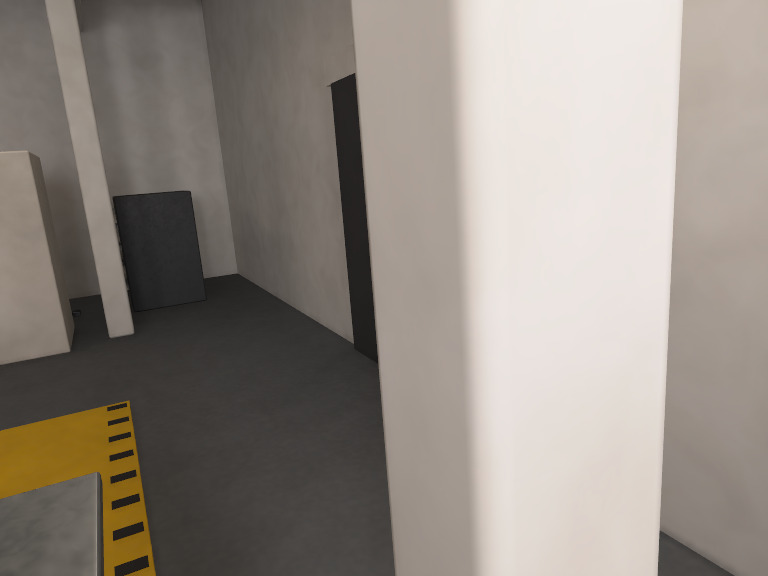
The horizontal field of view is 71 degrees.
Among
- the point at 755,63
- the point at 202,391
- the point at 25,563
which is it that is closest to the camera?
the point at 25,563

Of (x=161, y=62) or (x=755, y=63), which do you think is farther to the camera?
(x=161, y=62)

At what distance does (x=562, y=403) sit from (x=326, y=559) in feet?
6.80

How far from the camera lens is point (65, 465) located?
3.14 metres

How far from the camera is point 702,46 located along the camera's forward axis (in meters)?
1.79

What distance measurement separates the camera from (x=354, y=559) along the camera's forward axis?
223.2 centimetres

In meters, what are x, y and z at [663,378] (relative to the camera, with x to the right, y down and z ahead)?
(0.286, 0.093, 0.553)

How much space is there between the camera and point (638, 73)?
0.46 m

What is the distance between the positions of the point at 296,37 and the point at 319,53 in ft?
1.90

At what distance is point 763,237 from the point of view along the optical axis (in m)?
1.72

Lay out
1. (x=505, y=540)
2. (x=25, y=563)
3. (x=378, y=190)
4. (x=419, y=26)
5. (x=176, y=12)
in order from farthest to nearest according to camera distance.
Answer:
(x=176, y=12) > (x=25, y=563) > (x=378, y=190) > (x=505, y=540) > (x=419, y=26)

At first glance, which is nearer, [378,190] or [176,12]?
[378,190]

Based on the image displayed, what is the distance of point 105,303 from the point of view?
563.9 centimetres

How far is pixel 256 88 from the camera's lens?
637.1 cm

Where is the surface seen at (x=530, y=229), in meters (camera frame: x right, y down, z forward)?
(0.118, -0.047, 0.435)

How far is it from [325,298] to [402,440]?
4.90m

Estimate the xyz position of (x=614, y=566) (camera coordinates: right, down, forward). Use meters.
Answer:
(0.240, 0.290, 0.562)

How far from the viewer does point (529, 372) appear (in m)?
0.46

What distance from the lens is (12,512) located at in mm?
1398

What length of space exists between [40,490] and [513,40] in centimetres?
168.2

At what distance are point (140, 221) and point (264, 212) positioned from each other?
1505 millimetres

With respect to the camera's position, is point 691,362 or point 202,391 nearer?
point 691,362

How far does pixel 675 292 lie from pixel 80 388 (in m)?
4.33
